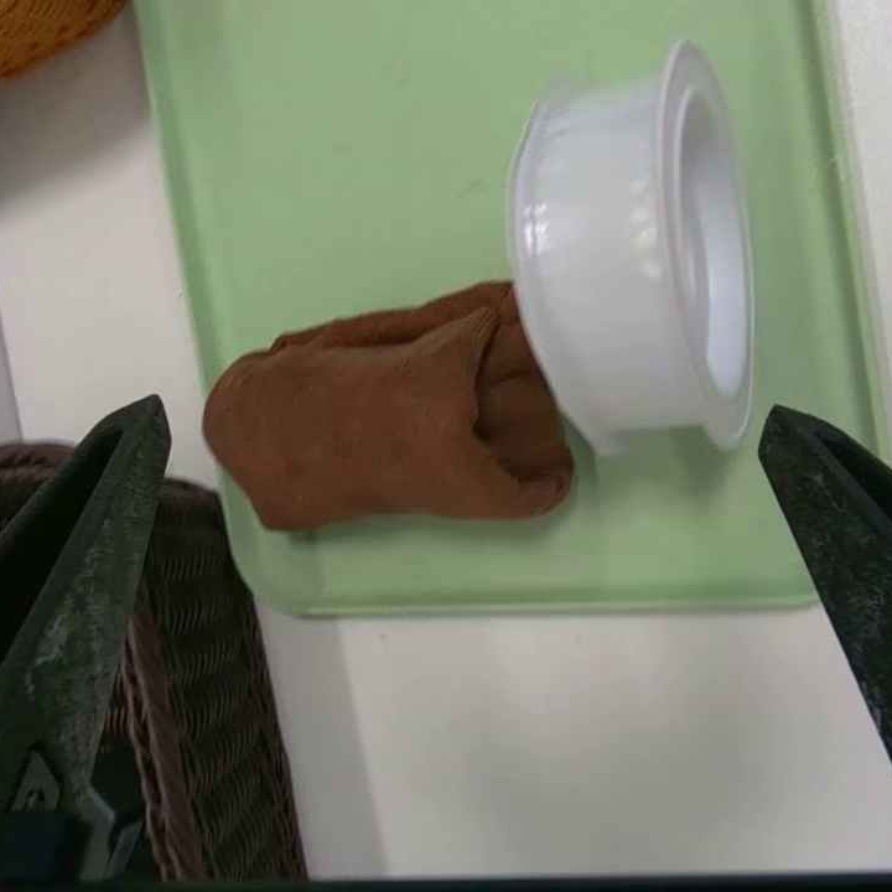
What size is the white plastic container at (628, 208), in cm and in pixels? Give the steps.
True size: about 8.3 cm
Edge pixels: (621, 84), (640, 429)
Apparent size = sqrt((640 - 621)^2 + (429 - 84)^2) = 346 px
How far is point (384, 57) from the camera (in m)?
0.302
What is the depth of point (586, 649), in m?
0.299
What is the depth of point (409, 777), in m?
0.349
